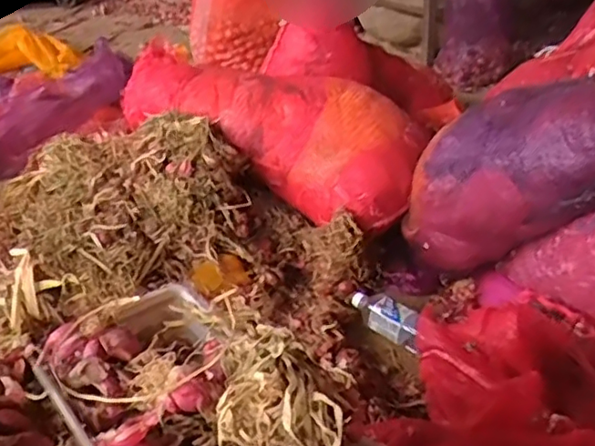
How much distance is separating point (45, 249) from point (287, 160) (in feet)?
1.81

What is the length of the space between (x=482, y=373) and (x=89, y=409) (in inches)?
28.51

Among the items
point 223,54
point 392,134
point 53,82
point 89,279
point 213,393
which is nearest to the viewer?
point 213,393

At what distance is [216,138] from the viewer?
133.2 cm

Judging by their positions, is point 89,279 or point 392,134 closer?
point 89,279

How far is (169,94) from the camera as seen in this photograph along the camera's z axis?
1.47 metres

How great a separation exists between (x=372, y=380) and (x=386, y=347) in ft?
0.42

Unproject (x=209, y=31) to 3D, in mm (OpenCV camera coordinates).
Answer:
(-330, -717, 2288)

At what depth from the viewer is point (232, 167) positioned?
4.417 ft

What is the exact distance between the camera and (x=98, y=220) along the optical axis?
1238 mm

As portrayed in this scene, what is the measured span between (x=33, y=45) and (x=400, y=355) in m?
1.97

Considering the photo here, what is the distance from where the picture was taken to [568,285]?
110.9 centimetres

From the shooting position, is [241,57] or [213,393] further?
[241,57]

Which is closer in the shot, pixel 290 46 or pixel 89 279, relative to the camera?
pixel 89 279

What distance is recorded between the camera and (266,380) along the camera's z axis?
0.40m

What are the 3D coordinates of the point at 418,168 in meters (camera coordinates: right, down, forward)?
(0.251, -0.112, 1.270)

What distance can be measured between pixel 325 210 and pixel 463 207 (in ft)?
0.95

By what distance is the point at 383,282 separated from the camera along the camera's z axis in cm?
131.5

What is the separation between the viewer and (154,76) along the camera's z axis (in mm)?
1486

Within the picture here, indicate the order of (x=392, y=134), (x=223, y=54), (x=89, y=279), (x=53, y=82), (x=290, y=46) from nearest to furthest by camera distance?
(x=89, y=279)
(x=392, y=134)
(x=290, y=46)
(x=53, y=82)
(x=223, y=54)

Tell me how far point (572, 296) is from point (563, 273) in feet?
0.17

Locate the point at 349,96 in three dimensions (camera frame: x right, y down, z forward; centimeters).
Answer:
(11.6, -28.3, 136.2)

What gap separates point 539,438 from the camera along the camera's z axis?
814 mm
